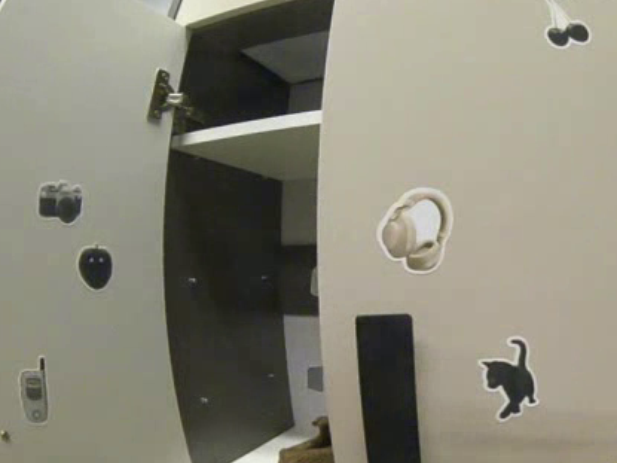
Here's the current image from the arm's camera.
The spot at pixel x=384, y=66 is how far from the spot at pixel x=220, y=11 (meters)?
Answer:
0.369 m
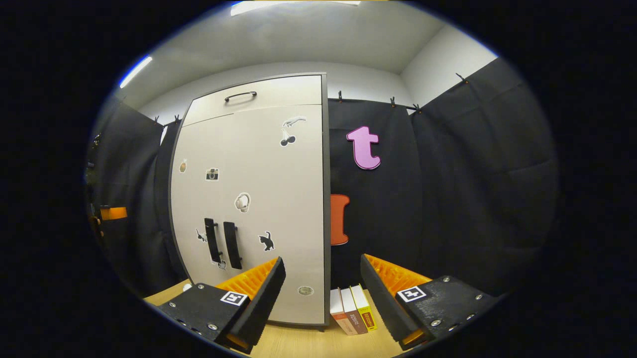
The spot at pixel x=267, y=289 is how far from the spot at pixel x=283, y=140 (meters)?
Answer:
0.375 m
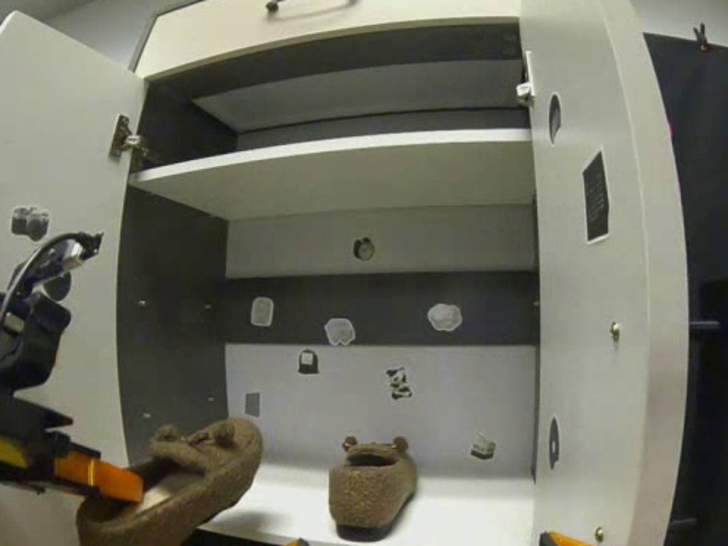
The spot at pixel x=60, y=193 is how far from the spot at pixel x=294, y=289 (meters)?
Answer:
0.451 m
